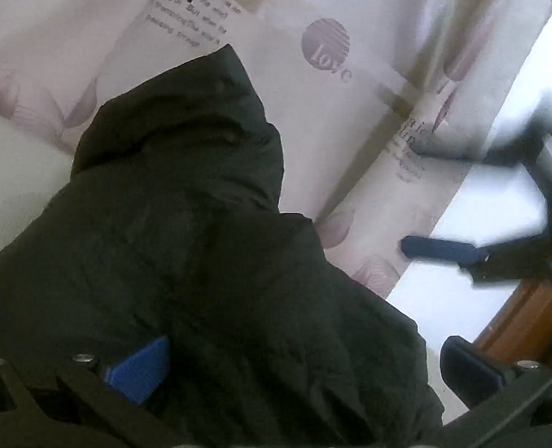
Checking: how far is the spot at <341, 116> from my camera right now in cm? 61.4 cm
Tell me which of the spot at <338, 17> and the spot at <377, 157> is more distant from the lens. the spot at <377, 157>
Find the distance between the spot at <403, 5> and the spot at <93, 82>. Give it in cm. 46.3 cm
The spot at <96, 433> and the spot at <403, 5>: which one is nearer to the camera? the spot at <96, 433>
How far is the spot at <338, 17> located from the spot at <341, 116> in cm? 15.7 cm
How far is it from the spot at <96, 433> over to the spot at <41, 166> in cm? 46.9 cm
